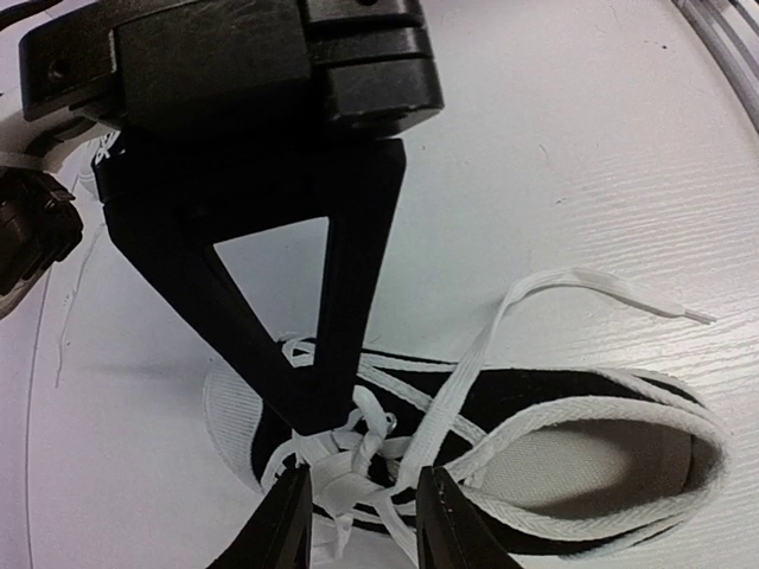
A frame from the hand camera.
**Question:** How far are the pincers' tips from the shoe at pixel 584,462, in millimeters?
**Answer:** 92

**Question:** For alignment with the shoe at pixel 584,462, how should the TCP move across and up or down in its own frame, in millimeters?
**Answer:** 82 right and 33 down

